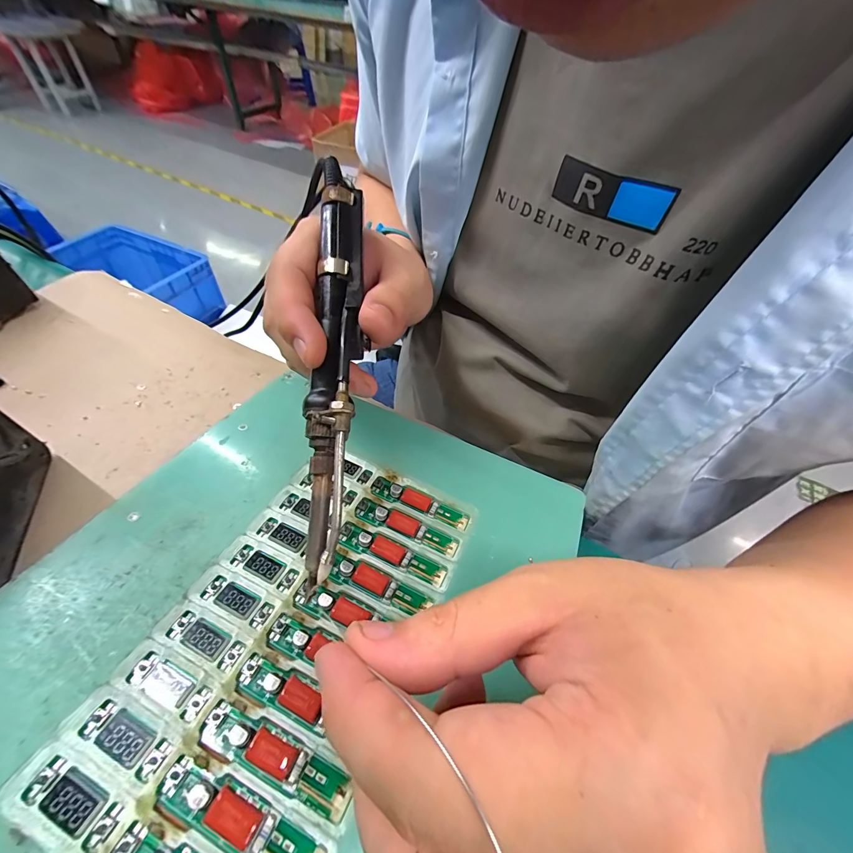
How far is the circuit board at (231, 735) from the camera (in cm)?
13.3
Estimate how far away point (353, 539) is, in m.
0.184
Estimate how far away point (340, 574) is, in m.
0.175
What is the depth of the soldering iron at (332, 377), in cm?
17.1
